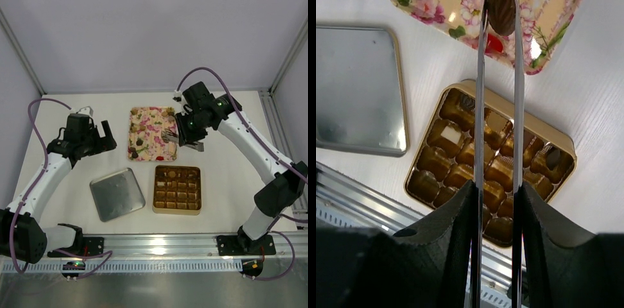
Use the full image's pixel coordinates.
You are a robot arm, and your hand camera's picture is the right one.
Would lining up on the floral tray at <549, 29> mean heading right? Return a boolean.
=> True
